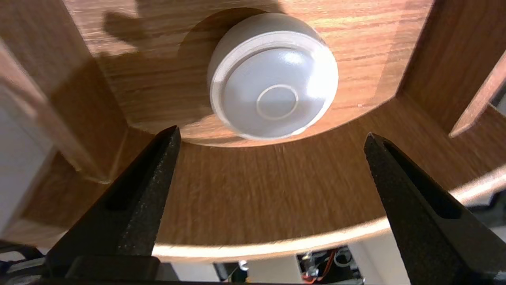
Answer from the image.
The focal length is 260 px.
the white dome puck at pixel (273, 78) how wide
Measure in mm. 76 millimetres
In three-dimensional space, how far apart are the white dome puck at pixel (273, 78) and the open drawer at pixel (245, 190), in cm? 11.4 centimetres
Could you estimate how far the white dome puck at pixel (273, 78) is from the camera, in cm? 14.6 centimetres
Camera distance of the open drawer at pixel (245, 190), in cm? 22.7 centimetres
